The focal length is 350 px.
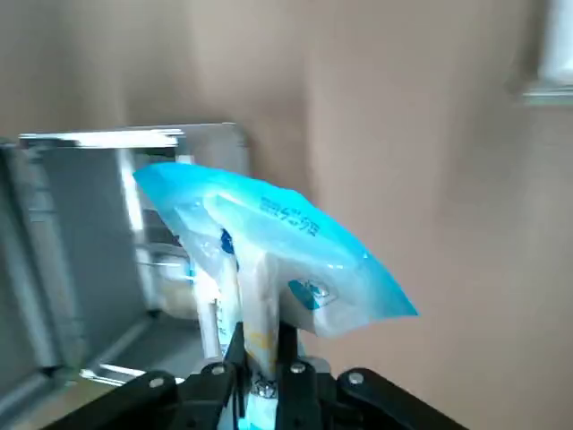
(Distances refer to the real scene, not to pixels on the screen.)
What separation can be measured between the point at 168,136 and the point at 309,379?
0.204 metres

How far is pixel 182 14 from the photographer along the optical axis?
0.337 meters

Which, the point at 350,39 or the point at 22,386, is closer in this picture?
the point at 350,39

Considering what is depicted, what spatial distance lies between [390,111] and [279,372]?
269mm

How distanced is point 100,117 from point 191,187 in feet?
1.115

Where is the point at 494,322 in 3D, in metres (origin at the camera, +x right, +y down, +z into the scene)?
(0.209, 0.107, 0.348)

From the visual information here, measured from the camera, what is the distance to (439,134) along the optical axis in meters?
0.309

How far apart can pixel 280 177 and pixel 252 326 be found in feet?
0.834

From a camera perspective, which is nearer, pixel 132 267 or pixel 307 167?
pixel 307 167

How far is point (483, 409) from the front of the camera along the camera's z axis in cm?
38.1

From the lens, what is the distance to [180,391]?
101 millimetres

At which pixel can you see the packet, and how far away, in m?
(269, 237), 0.115 m

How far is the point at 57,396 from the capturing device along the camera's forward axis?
34.3cm

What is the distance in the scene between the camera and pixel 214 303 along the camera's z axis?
27.0 cm

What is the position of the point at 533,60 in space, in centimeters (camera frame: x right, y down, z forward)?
(19.6, -12.5, 27.5)

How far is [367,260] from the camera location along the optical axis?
4.59 inches

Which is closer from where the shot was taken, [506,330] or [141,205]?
[506,330]

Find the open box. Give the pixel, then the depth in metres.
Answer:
(86, 232), 0.353 metres

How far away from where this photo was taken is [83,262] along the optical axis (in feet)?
1.151
